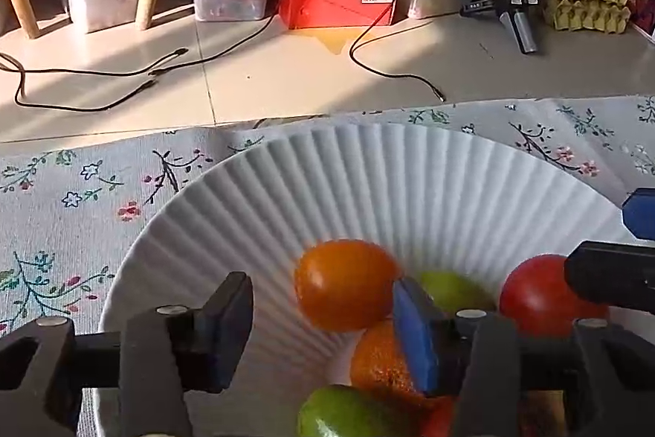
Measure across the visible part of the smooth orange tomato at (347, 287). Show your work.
True span ≈ 3.0 cm
Endpoints: (347, 240), (347, 331)
Span in pixels = 331 − 240 = 91 px
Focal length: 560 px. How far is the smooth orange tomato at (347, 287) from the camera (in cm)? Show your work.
Depth = focal length × true span / span in pixels = 560 × 3.0 / 91 = 18.5 cm
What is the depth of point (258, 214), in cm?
19.5
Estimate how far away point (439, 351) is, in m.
0.099
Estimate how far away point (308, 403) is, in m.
0.146
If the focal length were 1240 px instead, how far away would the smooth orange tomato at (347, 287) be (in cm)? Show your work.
Depth = focal length × true span / span in pixels = 1240 × 3.0 / 91 = 40.9 cm
